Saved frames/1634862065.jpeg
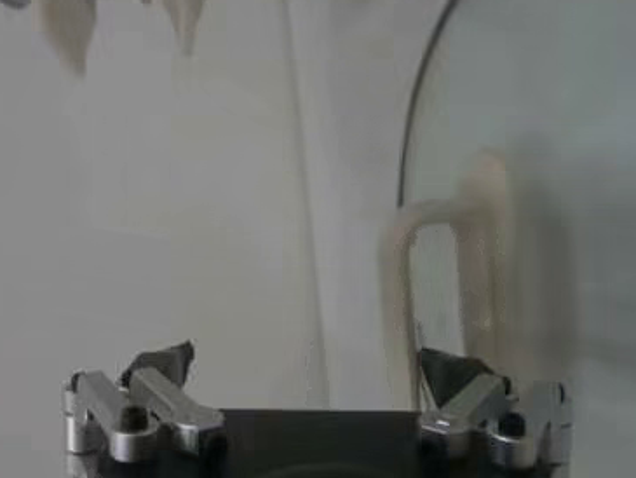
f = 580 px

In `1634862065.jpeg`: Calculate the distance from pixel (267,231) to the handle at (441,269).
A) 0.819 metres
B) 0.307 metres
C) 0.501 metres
B
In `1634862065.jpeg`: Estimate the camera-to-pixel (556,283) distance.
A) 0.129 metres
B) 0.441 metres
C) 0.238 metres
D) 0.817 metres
C
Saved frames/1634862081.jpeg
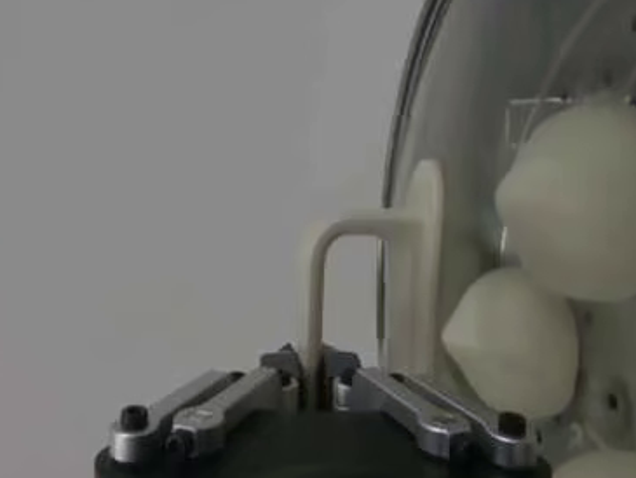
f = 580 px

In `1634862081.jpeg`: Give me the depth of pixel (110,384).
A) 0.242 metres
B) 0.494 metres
B
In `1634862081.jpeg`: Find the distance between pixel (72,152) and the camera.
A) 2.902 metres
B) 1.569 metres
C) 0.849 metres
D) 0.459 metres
D
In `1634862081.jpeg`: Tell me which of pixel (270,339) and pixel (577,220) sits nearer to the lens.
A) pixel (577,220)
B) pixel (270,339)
A
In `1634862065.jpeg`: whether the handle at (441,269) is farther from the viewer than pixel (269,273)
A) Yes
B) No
B
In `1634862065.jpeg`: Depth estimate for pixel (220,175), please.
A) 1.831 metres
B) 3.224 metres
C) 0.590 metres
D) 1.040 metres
C
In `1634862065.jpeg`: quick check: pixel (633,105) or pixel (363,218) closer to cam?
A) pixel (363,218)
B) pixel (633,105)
B
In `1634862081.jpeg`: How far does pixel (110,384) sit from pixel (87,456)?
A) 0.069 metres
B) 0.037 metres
A
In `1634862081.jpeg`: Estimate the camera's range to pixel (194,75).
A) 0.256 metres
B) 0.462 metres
B
